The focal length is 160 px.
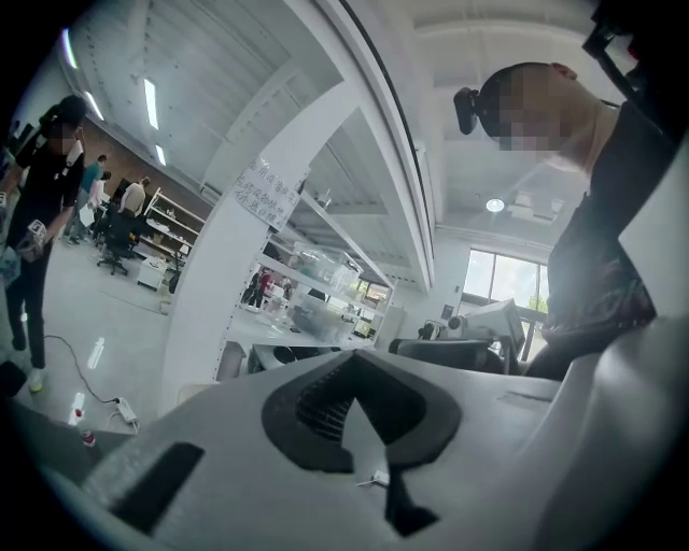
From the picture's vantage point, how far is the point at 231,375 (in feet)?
2.648

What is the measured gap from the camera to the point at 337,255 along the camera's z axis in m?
1.269

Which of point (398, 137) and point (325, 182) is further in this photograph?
point (325, 182)

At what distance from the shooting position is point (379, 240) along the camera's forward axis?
3.379 meters

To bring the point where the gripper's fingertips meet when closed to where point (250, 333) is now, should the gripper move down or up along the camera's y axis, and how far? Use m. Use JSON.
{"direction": "down", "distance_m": 0.272}

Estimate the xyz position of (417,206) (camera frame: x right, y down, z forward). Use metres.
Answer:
(0.939, -0.913, 2.023)

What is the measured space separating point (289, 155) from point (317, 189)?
2178 mm

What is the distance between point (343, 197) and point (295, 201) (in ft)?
6.622

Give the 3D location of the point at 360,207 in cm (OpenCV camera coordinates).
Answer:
(19.0, -104.5, 246.0)

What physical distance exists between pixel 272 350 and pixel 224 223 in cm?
93.6

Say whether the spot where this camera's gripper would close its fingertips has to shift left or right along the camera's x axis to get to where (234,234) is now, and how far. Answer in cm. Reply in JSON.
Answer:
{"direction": "left", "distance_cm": 45.3}

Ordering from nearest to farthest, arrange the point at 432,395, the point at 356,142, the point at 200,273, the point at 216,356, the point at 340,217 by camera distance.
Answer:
the point at 432,395 < the point at 200,273 < the point at 216,356 < the point at 356,142 < the point at 340,217

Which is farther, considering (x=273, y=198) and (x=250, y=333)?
(x=250, y=333)

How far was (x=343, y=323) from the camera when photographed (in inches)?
50.41

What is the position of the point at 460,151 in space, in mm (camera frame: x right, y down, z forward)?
(2525, -2752, 2711)

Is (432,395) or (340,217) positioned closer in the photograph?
(432,395)

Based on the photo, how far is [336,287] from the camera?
135.1 centimetres

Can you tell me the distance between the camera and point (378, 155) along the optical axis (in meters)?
1.266

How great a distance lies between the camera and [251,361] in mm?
1023

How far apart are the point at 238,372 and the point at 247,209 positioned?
3.401 ft

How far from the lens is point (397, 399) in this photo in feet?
0.226

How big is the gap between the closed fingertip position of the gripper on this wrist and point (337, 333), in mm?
1246

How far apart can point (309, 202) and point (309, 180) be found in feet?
6.179

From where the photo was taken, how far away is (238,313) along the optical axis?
0.949 m

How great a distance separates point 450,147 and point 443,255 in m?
3.134

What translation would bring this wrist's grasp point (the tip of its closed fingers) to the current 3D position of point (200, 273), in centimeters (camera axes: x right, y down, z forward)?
(-54.8, -5.0, 36.6)

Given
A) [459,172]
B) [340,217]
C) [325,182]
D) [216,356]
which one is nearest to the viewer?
[216,356]
